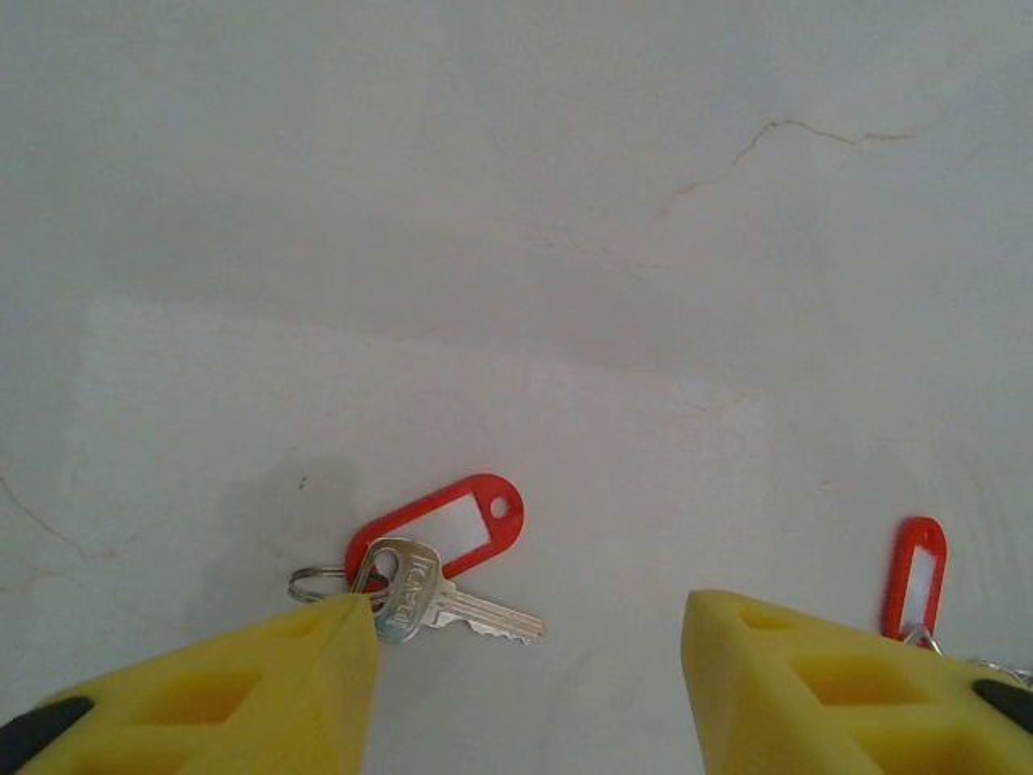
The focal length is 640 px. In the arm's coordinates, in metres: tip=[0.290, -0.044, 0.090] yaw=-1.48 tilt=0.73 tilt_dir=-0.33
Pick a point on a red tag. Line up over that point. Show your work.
Red tag: pixel (436, 530)
Spot straight below the gripper: (429, 580)
Error right in the image ≈ 0.002 m
Error up in the image ≈ 0.013 m
Image right, in the arm's axes = (cos(yaw), sin(yaw)) = (cos(-1.48), sin(-1.48)) = (0.091, -0.996)
Image up, in the arm's axes = (-sin(yaw), cos(yaw)) = (0.996, 0.091)
Move = error right × image right + error up × image up = 0.002 × (0.091, -0.996) + 0.013 × (0.996, 0.091) = (0.013, -0.001) m
Goal = tip + move = (0.290, -0.044) + (0.013, -0.001) = (0.303, -0.045) m
Length of the move = √(0.013² + (-0.001)²) = 0.013 m
Lined up already (within 0.02 m)? 0.013 < 0.02, so yes
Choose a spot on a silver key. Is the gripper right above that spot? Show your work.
Silver key: pixel (439, 601)
Spot straight below the gripper: (429, 580)
Error right in the image ≈ 0.004 m
Error up in the image ≈ -0.005 m
Image right, in the arm's axes = (cos(yaw), sin(yaw)) = (cos(-1.48), sin(-1.48)) = (0.091, -0.996)
Image up, in the arm's axes = (-sin(yaw), cos(yaw)) = (0.996, 0.091)
Move = error right × image right + error up × image up = 0.004 × (0.091, -0.996) + (-0.005) × (0.996, 0.091) = (-0.005, -0.004) m
Goal = tip + move = (0.290, -0.044) + (-0.005, -0.004) = (0.285, -0.048) m
Length of the move = √((-0.005)² + (-0.004)²) = 0.006 m
Lined up (within 0.02 m)? 0.006 < 0.02, so yes
